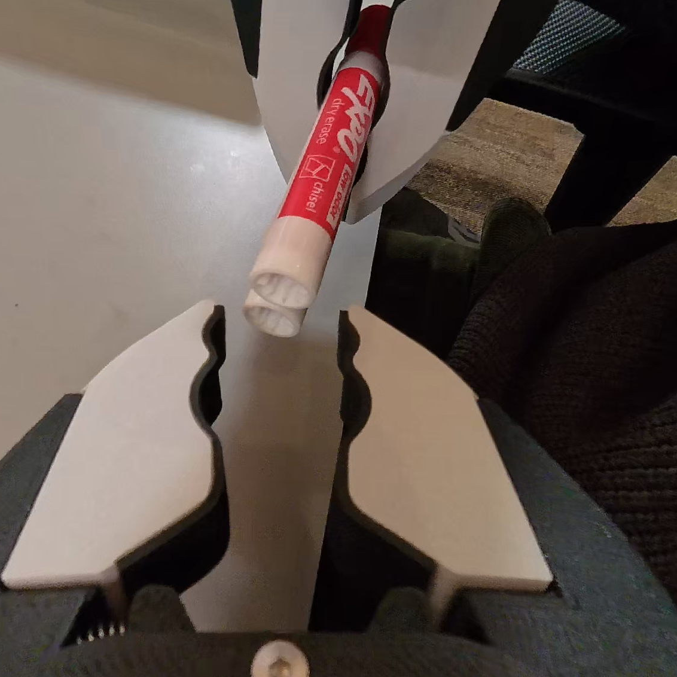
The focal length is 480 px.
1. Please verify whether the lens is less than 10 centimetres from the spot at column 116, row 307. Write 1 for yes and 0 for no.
0
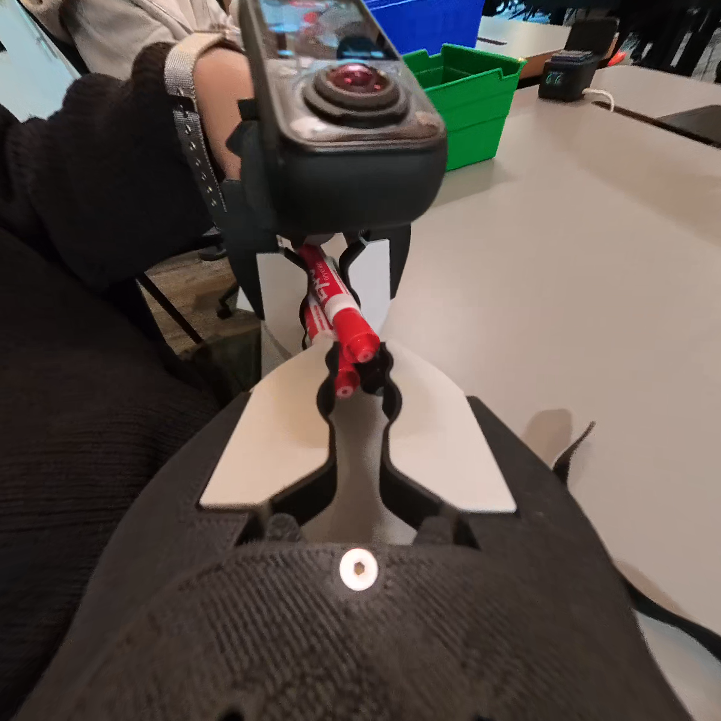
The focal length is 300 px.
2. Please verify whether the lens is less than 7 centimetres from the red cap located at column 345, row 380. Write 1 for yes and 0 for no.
0
